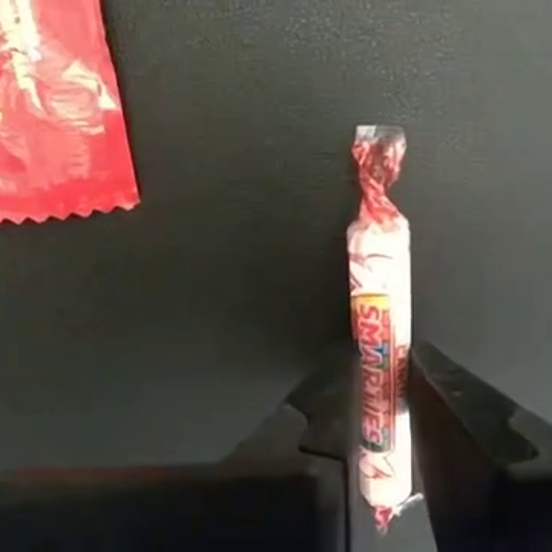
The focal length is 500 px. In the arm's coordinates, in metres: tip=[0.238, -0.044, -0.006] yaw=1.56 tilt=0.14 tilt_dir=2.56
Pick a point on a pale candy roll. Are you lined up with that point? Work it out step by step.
Pale candy roll: pixel (377, 361)
Spot straight below the gripper: (391, 362)
Error right in the image ≈ -0.005 m
Error up in the image ≈ 0.005 m
Image right, in the arm's axes = (cos(yaw), sin(yaw)) = (cos(1.56), sin(1.56)) = (0.011, 1.000)
Image up, in the arm's axes = (-sin(yaw), cos(yaw)) = (-1.000, 0.011)
Move = error right · image right + error up · image up = -0.005 · (0.011, 1.000) + 0.005 · (-1.000, 0.011) = (-0.005, -0.005) m
Target = tip + move = (0.238, -0.044) + (-0.005, -0.005) = (0.233, -0.049) m
Distance to move = √((-0.005)² + (-0.005)²) = 0.007 m
Lined up (within 0.02 m)? 0.007 < 0.02, so yes
